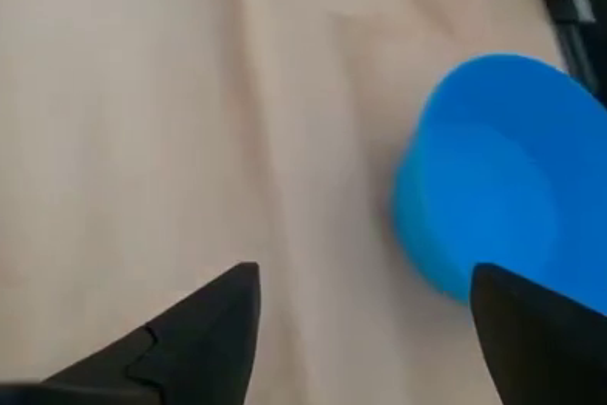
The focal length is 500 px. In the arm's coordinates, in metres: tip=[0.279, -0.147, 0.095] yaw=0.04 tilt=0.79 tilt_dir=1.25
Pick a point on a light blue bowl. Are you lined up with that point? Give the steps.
Light blue bowl: pixel (522, 198)
Where the gripper would land, going straight down: (267, 340)
Gap right in the picture ≈ 0.128 m
Gap up in the picture ≈ 0.073 m
Picture right, in the arm's axes = (cos(yaw), sin(yaw)) = (cos(0.04), sin(0.04)) = (0.999, 0.040)
Picture up, in the arm's axes = (-sin(yaw), cos(yaw)) = (-0.040, 0.999)
Move = gap right × picture right + gap up × picture up = 0.128 × (0.999, 0.040) + 0.073 × (-0.040, 0.999) = (0.125, 0.078) m
Target = tip + move = (0.279, -0.147) + (0.125, 0.078) = (0.404, -0.069) m
Length of the move = √(0.125² + 0.078²) = 0.147 m
Lined up (within 0.02 m)? 0.147 ≥ 0.02, so no
